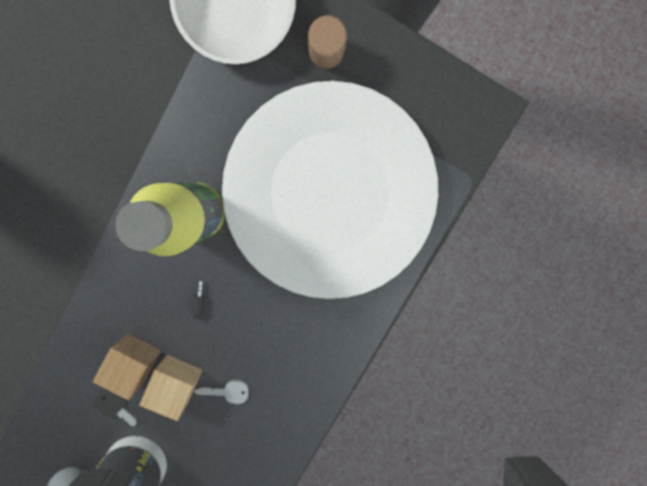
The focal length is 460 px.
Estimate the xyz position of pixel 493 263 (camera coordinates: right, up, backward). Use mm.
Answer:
(423, -51, -1134)

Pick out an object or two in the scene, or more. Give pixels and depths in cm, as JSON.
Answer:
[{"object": "block", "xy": [126, 367], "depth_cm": 38.7}, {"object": "cube", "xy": [171, 388], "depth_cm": 39.2}, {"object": "bottle", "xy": [170, 218], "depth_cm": 28.3}, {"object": "bowl", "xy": [233, 26], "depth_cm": 38.3}, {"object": "key", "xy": [228, 391], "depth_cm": 42.7}, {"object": "cylinder", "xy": [327, 42], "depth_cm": 35.0}]

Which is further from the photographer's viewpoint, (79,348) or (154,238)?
(79,348)

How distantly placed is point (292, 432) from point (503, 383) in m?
0.908

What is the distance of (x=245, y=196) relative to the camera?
0.394 meters

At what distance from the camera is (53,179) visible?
15.77 inches

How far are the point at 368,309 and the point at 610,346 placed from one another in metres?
1.040

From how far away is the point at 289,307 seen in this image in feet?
1.381

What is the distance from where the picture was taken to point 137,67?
0.389 meters

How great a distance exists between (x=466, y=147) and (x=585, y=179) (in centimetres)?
87.3

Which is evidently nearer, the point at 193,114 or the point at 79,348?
the point at 193,114

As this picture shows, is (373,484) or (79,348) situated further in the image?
(373,484)

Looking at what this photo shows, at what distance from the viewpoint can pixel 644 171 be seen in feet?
3.647

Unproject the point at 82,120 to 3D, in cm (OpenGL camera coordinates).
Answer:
(-20.8, 10.5, -39.4)

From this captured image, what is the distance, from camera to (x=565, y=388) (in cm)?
118.4

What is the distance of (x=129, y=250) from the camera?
16.15 inches

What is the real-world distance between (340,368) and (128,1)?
0.369 metres

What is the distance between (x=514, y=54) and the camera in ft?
3.498
